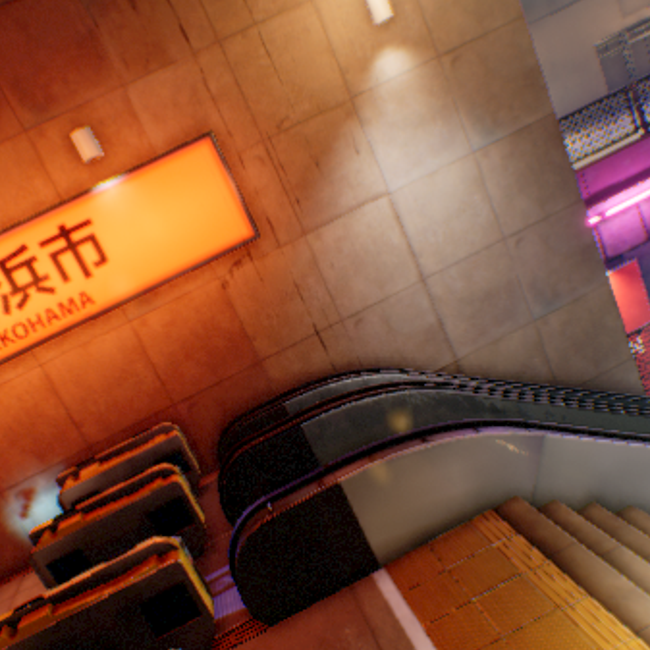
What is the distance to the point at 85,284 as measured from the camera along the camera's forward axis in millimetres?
8878

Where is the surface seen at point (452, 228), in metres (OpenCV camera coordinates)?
(2.02, -1.53, 10.30)

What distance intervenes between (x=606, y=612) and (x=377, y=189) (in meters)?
6.98

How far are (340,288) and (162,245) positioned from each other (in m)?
2.86

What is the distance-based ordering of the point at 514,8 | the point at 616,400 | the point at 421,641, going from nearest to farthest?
the point at 421,641 → the point at 514,8 → the point at 616,400

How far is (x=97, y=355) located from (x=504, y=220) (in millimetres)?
6882

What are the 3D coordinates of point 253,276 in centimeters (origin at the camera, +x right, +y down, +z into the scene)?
(-114, -73, 964)

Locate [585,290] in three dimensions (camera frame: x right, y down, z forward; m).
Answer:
(4.43, -0.56, 11.02)

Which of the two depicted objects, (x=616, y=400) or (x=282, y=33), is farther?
(x=616, y=400)

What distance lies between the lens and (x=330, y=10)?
30.8 feet

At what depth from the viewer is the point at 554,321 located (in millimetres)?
10974

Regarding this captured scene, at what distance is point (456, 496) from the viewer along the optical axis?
599 centimetres

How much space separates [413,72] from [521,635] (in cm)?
808

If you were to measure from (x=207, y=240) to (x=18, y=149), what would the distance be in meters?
2.91

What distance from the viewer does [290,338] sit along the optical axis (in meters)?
9.92

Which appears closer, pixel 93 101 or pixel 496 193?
pixel 93 101

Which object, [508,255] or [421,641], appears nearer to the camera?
[421,641]

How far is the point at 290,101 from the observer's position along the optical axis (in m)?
9.42

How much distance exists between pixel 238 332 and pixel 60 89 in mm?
4277

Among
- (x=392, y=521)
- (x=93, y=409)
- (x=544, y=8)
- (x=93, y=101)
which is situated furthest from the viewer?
(x=544, y=8)

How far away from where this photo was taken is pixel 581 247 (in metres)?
10.9

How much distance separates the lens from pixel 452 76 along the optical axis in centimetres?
996

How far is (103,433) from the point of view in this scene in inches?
370
